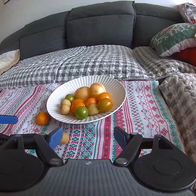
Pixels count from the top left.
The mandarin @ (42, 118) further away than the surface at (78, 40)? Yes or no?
no

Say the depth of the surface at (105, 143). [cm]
21.1 centimetres

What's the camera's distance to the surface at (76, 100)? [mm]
285 millimetres

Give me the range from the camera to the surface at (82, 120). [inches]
8.7 inches

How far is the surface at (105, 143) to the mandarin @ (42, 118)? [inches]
6.6 inches

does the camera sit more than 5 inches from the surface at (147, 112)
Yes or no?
yes

